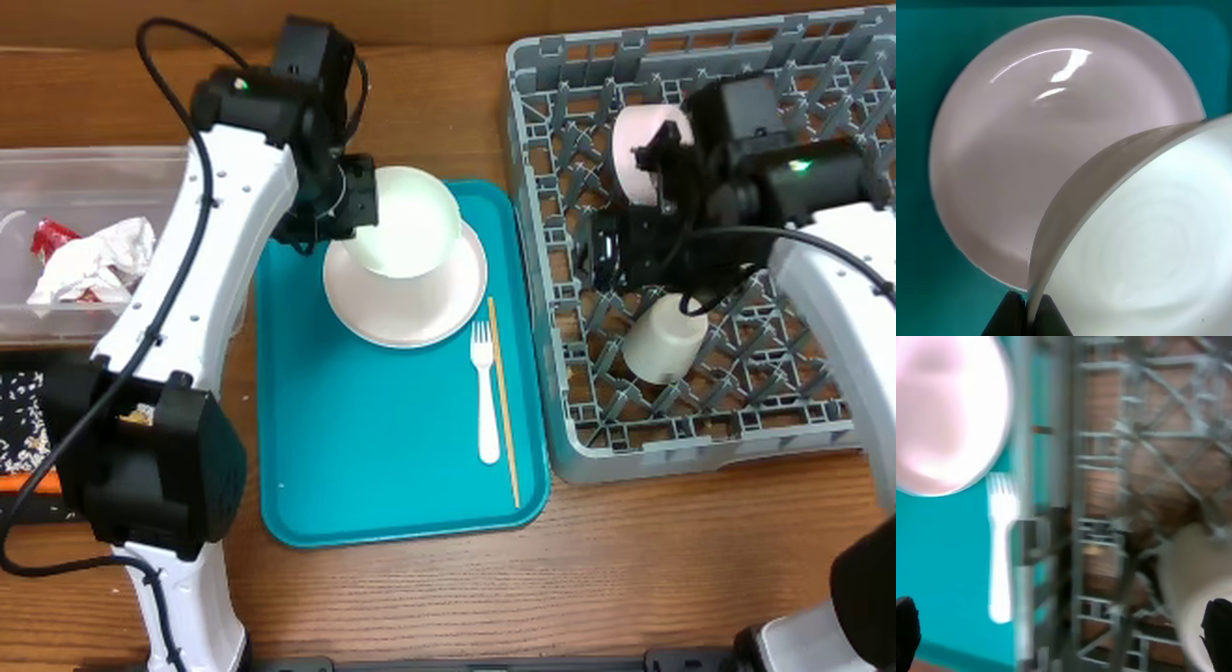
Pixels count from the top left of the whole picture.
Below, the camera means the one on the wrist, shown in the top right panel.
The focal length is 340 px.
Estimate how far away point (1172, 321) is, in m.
0.14
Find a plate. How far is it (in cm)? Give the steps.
Pixel: (1037, 135)
Edges: (945, 227), (1145, 33)
Size in pixels = sqrt((1145 - 945)**2 + (227 - 33)**2) = 279 px
True size ~ 17.6 cm
Depth = focal length * true size / size in pixels = 340 * 17.6 / 279 = 21.4 cm
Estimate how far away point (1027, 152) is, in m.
0.23
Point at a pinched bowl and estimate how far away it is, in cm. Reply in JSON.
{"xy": [1193, 239], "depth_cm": 13.3}
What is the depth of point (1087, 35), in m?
0.21
